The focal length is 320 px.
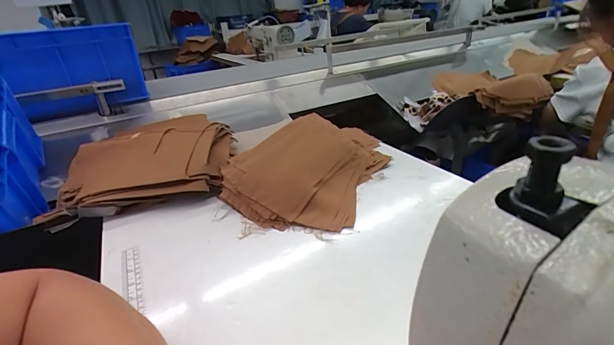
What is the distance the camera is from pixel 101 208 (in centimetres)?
49.4

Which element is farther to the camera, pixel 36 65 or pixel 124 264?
pixel 36 65

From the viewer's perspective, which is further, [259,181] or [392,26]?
[392,26]

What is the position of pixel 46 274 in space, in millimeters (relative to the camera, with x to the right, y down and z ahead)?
(-237, 93, 293)

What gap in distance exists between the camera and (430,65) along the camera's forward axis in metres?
1.304

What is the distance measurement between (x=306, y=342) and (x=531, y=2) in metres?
2.678

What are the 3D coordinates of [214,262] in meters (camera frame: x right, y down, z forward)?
(-0.124, 0.121, 0.431)

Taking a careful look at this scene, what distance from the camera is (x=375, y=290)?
0.434 m

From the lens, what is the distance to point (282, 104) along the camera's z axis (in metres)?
0.978

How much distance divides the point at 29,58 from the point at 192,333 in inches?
28.56

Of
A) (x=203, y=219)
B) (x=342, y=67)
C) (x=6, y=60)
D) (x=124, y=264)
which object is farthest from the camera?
(x=342, y=67)

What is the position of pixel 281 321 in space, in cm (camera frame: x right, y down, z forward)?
(-3.6, 20.5, 44.2)

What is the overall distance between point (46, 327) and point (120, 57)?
0.752 metres

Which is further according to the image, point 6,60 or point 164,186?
point 6,60

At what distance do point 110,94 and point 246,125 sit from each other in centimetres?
34.6

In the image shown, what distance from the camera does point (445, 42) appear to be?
1.486m

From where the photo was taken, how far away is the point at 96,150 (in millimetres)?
608

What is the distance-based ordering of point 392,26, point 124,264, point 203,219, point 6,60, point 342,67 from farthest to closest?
point 392,26
point 342,67
point 6,60
point 203,219
point 124,264

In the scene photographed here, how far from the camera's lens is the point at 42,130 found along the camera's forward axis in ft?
2.426

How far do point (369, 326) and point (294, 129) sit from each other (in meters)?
0.329

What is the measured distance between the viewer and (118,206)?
50.2cm

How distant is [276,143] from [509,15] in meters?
2.425

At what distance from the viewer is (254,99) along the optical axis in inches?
38.20
